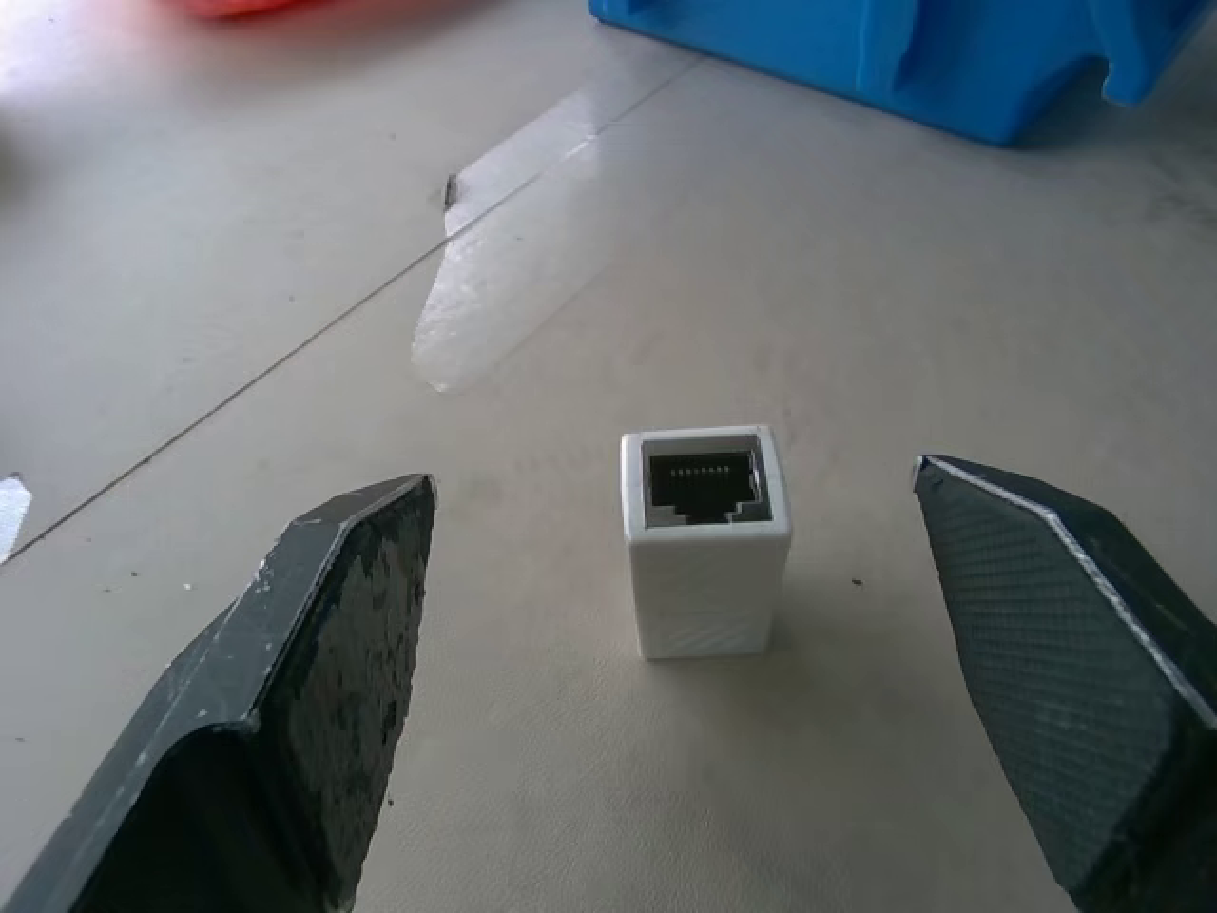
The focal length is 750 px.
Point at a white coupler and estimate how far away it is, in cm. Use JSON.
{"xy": [704, 535], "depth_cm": 9.7}
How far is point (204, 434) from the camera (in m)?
0.161
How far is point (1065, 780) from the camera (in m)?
0.069
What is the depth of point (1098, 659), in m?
0.064
